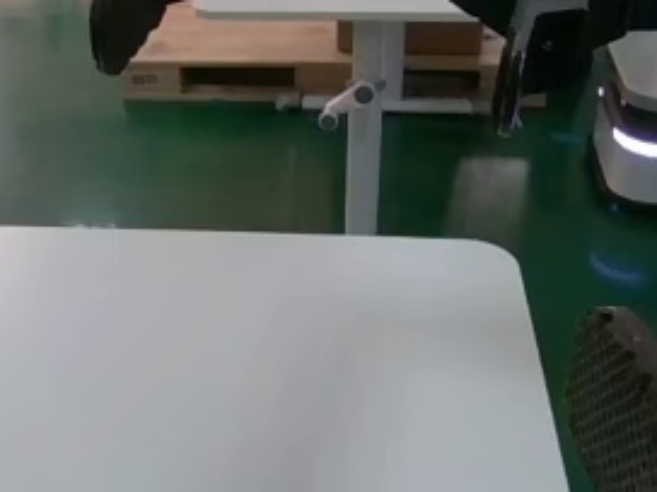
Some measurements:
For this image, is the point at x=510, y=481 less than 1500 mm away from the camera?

yep

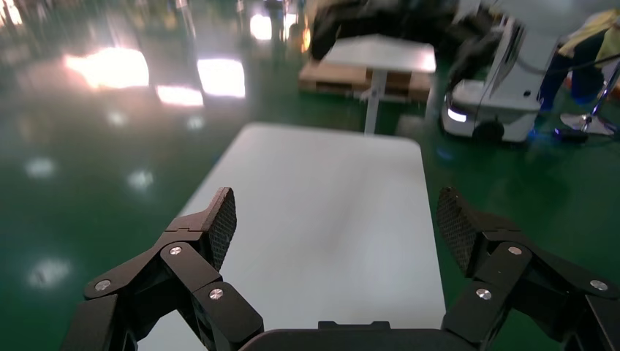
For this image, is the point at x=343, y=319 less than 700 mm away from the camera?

yep

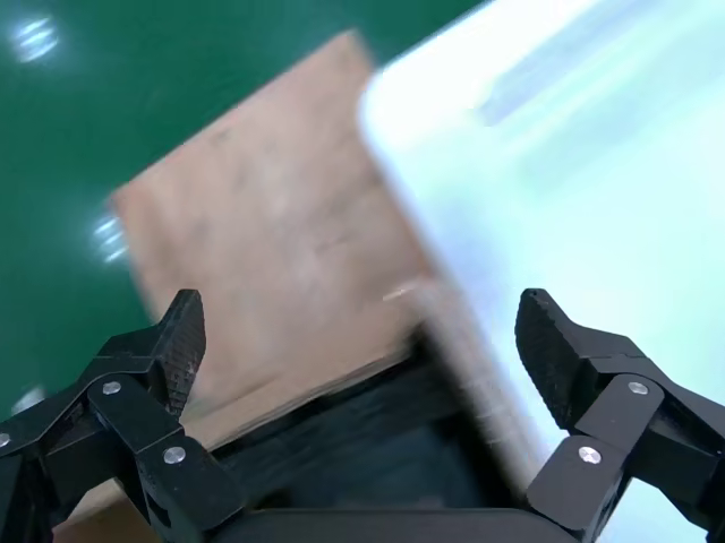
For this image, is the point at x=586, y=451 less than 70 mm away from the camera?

nope

